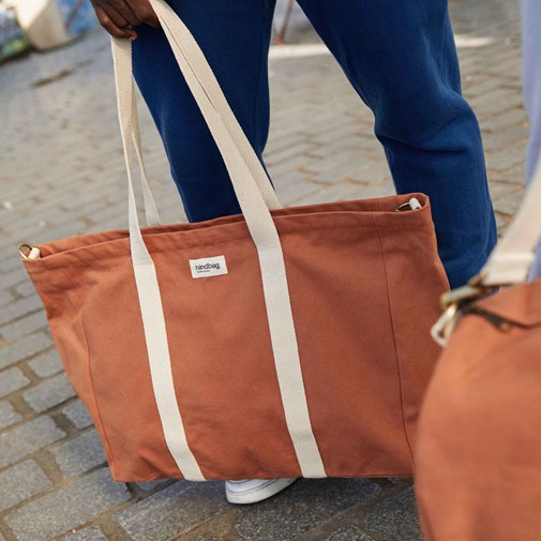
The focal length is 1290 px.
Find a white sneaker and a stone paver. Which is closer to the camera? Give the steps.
White sneaker: at (254, 490), depth ≈ 187.9 cm
Stone paver: at (48, 393), depth ≈ 241.0 cm
Compare the depths: 187.9 < 241.0
Answer: white sneaker
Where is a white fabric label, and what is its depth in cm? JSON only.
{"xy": [208, 267], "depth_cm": 174.1}
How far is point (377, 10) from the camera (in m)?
1.659
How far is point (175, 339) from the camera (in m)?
1.787
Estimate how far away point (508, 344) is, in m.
1.279
